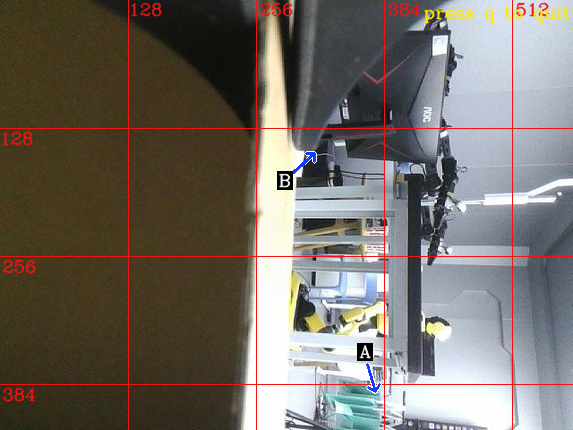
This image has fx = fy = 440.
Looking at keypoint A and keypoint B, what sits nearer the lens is keypoint B.
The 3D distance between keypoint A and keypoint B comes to 6 feet.
